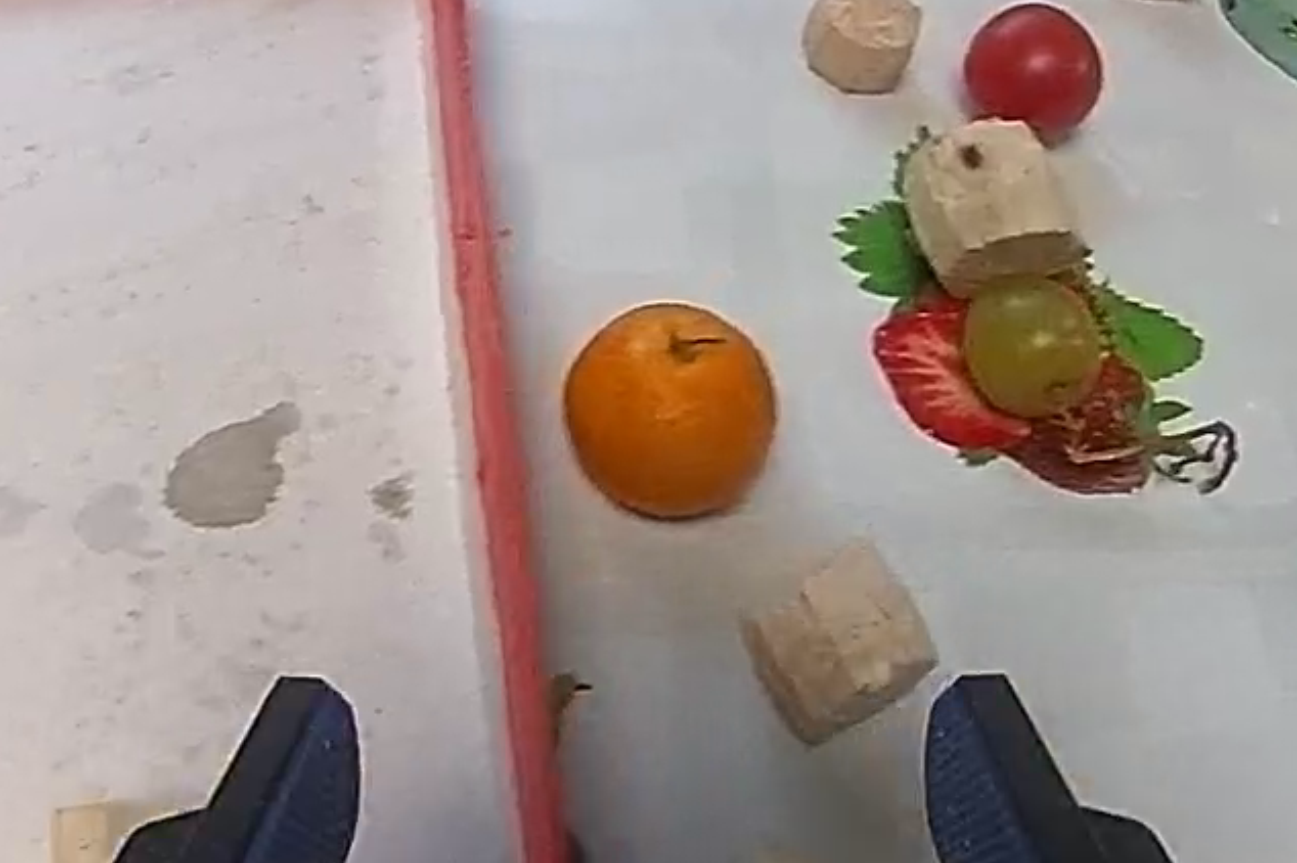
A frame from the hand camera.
Operator: Give your best guess for how wide the orange seen at (674, 410) is. I need it in centimetres.
Robot: Approx. 3.4cm.
Operator: Work out how far the green fruit seen at (1036, 344) is from the camera's viewpoint. I need it in centimetres.
Robot: Approx. 22.4cm.
Operator: Give the depth of the orange seen at (674, 410) relative to the camera. I need it in centimetres.
Robot: Approx. 19.9cm.
